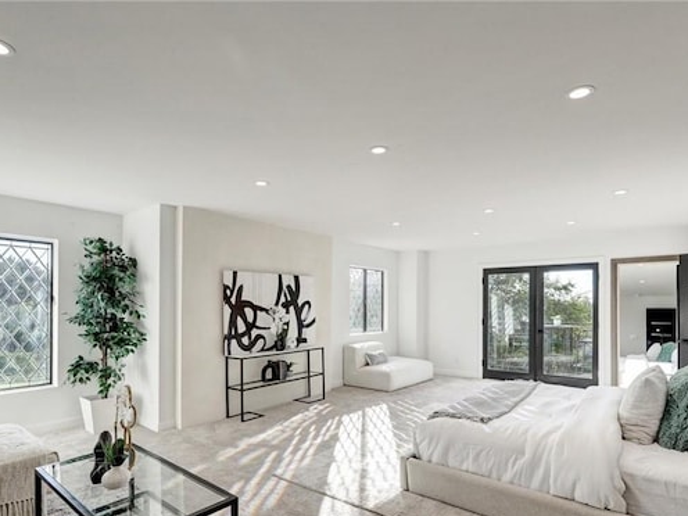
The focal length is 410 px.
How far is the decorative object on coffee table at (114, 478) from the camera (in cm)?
217.6
